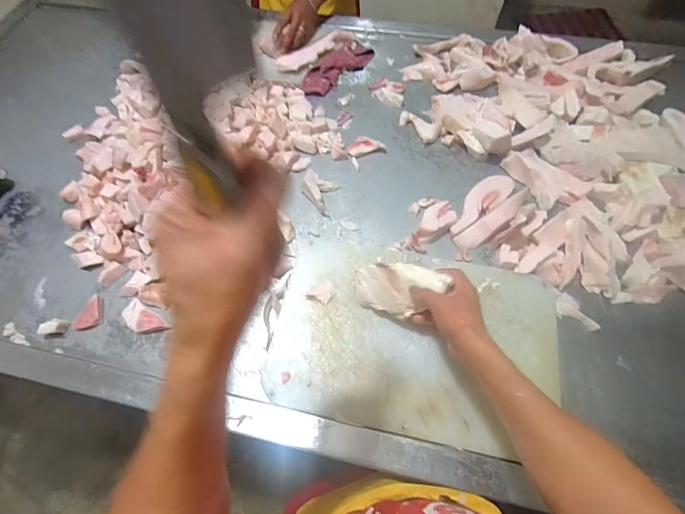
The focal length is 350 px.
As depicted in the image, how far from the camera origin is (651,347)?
57.5 centimetres

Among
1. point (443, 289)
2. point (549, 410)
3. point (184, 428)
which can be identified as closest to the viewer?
point (184, 428)

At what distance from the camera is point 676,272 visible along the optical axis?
594 mm

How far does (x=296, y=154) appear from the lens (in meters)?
0.764

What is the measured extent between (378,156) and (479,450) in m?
0.573

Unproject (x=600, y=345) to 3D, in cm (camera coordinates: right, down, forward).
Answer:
(42.6, 14.5, 57.2)

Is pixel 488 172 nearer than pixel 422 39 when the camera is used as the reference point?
Yes

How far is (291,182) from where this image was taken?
0.732m

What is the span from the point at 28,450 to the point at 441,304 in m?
1.527

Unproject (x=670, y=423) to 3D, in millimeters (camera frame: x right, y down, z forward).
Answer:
(500, 254, 529)

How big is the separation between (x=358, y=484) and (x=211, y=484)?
1.202 feet

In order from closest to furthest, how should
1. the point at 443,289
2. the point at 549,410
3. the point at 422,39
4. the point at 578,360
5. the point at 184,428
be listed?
the point at 184,428 < the point at 549,410 < the point at 443,289 < the point at 578,360 < the point at 422,39

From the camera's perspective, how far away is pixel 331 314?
23.31 inches

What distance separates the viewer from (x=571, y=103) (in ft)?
2.483

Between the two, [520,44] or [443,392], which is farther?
[520,44]

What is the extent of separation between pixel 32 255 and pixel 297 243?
0.537m

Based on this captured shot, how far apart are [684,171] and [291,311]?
2.653 ft

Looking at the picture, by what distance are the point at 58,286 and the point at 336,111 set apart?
676mm

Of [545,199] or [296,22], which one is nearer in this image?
[545,199]

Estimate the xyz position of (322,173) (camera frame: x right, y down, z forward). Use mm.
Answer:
(-43, -179, 743)

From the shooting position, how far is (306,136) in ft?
2.524

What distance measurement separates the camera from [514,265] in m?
0.608

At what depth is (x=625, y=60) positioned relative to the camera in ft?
2.721
